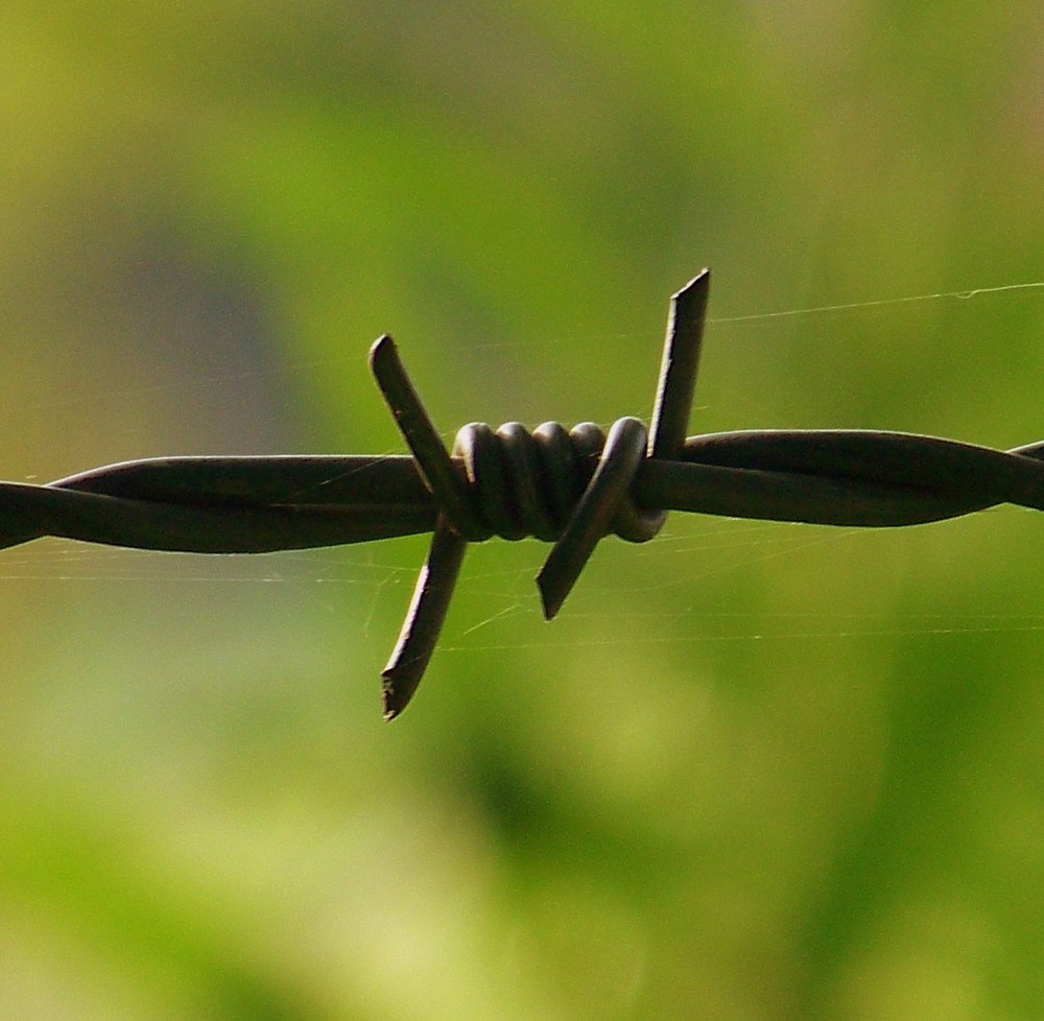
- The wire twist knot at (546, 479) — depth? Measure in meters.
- ~0.099 m
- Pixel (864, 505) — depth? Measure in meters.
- ~0.102 m
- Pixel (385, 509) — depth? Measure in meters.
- ~0.104 m
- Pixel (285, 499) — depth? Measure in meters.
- ~0.103 m
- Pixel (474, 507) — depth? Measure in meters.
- ~0.099 m
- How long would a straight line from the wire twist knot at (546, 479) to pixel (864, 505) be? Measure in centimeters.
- ~2.2 cm
